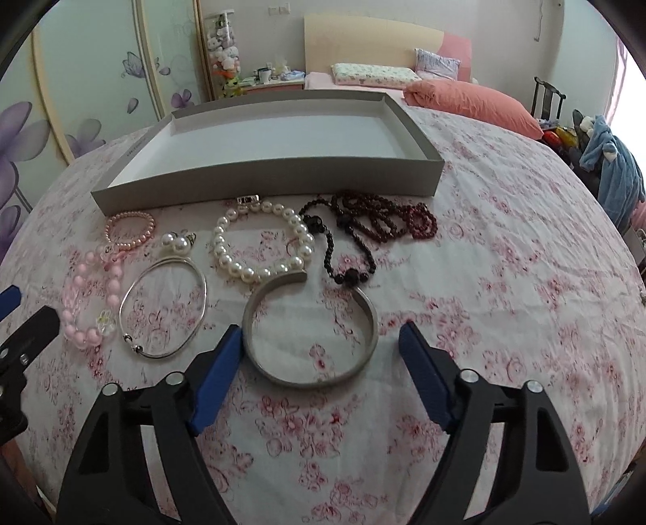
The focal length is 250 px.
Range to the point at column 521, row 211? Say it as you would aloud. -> Eighteen centimetres.
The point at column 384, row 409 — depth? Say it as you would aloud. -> Ten centimetres.
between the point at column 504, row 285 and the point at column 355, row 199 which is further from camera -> The point at column 355, row 199.
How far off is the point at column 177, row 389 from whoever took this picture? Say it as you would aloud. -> Six centimetres.
